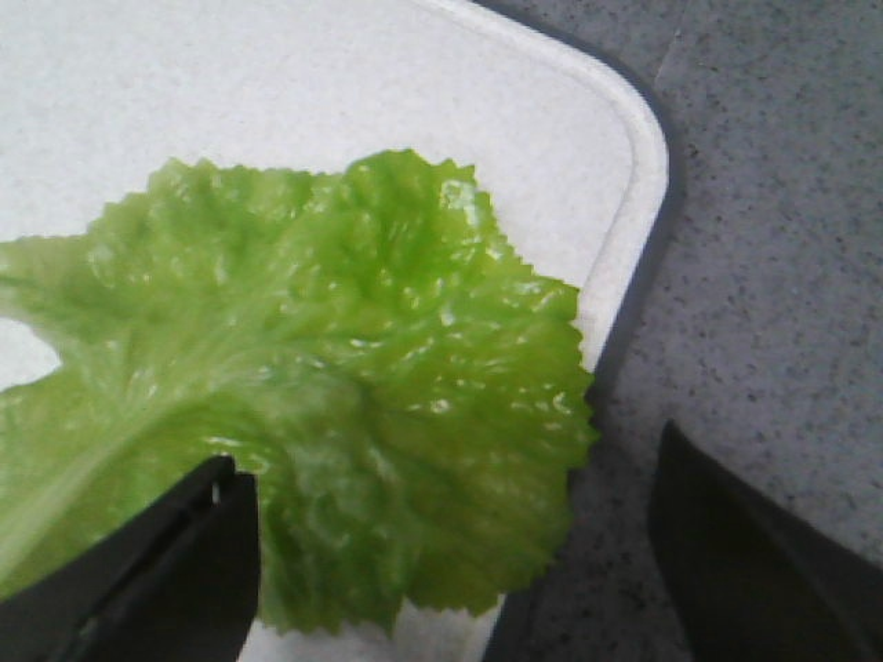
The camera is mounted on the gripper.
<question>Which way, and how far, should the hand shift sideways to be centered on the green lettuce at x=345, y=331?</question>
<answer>23 mm to the left</answer>
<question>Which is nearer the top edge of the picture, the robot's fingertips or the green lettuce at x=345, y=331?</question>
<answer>the green lettuce at x=345, y=331</answer>
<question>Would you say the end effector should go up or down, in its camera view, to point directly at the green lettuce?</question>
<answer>up</answer>
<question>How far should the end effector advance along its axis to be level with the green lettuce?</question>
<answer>34 mm</answer>
